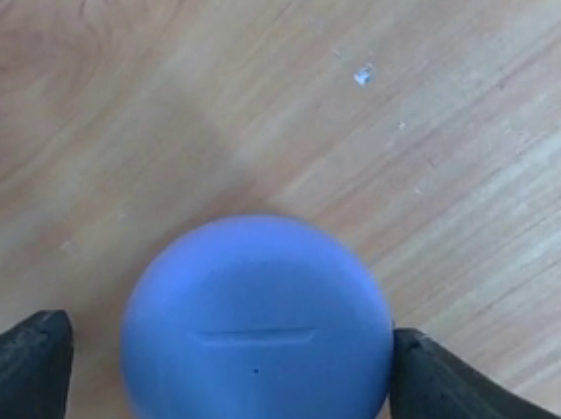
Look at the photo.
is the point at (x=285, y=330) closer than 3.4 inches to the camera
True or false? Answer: False
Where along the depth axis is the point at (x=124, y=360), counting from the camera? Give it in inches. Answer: Depth: 5.5 inches.
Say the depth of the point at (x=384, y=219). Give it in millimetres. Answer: 152 millimetres, roughly.
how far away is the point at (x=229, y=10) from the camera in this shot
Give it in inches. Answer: 5.7 inches from the camera.
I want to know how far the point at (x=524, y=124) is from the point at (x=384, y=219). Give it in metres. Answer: 0.032 metres or so.
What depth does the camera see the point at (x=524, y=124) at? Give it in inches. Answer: 6.0 inches, roughly.
